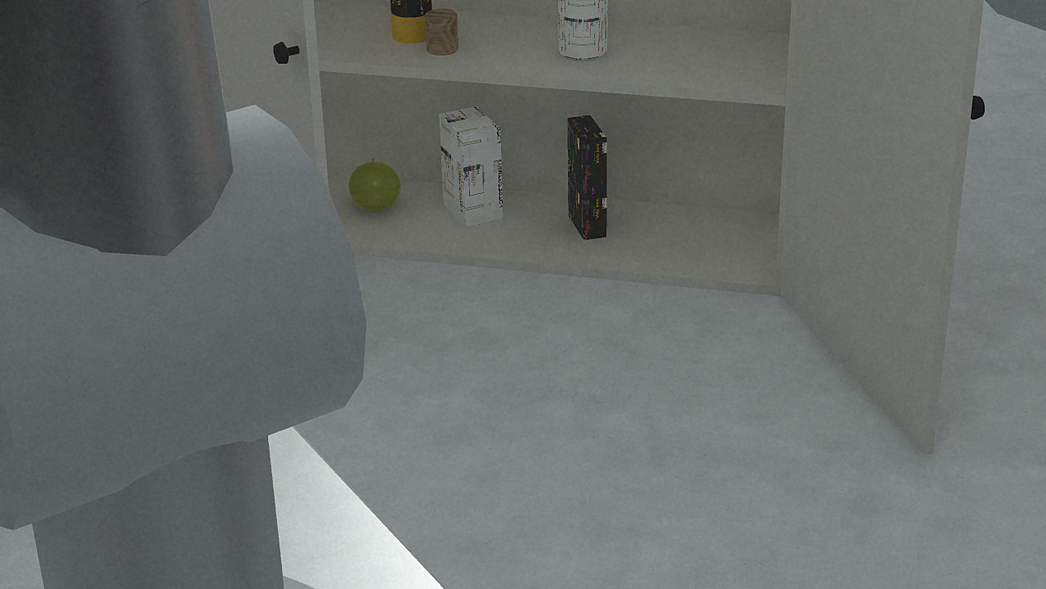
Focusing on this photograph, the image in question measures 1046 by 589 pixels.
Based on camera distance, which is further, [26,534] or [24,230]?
[26,534]

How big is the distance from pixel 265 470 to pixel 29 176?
12.0 centimetres

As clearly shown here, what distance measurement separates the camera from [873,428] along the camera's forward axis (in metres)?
2.29

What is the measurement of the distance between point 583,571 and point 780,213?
27.70 inches

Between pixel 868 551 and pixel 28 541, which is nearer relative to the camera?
pixel 28 541

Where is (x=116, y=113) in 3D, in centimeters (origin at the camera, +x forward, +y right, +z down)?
(44.5, -10.1, -4.5)

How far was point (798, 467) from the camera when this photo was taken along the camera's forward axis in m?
2.21

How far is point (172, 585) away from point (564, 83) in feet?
6.67

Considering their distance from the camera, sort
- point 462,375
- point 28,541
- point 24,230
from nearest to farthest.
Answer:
point 24,230
point 28,541
point 462,375

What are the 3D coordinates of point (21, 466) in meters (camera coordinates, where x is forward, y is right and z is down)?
(0.450, -0.126, 0.043)

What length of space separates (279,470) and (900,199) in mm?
1562

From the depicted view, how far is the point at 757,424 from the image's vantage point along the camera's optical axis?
2.30 metres

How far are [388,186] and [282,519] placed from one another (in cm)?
208.7

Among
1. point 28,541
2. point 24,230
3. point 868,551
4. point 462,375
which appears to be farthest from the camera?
point 462,375

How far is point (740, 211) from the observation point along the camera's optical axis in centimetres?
278.5

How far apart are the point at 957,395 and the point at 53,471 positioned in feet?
6.61

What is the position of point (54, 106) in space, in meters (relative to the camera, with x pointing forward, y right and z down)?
(0.440, -0.115, -0.046)

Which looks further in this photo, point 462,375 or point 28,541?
point 462,375

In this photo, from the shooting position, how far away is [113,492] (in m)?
0.49

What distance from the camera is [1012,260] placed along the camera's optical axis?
2664mm

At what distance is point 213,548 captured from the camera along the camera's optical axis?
1.671 ft

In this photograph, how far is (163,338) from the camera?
0.46 meters

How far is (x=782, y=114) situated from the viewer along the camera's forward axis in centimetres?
269.6
